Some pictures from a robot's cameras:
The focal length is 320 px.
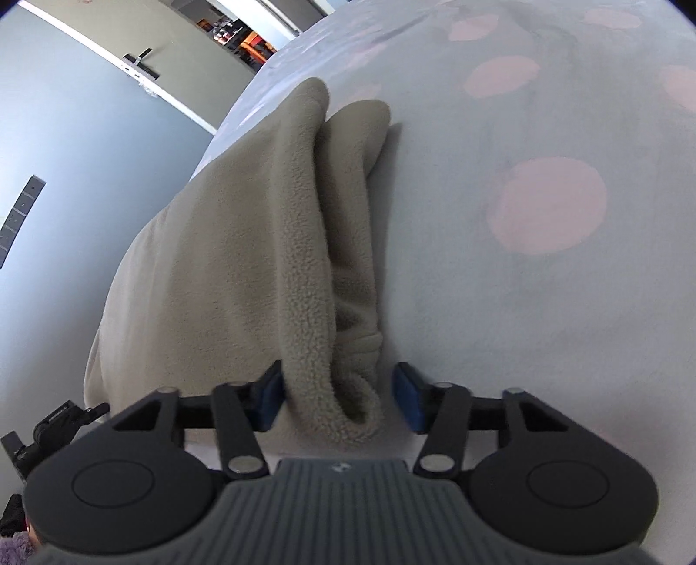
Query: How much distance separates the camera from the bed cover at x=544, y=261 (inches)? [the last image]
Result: 4.1
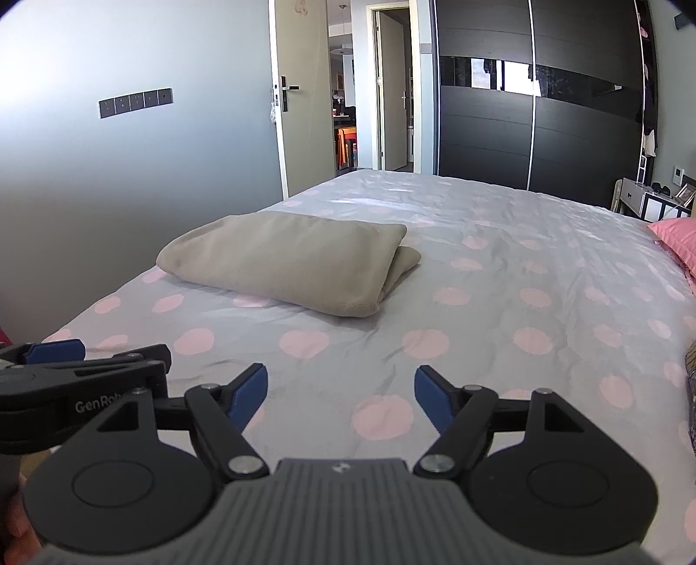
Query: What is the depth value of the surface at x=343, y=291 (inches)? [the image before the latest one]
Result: 5.3
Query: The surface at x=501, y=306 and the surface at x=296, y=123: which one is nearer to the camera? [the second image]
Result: surface at x=501, y=306
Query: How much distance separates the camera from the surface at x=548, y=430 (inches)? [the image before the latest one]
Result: 2.6
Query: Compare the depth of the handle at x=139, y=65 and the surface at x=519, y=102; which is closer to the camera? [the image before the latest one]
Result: surface at x=519, y=102
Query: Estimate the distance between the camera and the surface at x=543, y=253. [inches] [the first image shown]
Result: 4.2
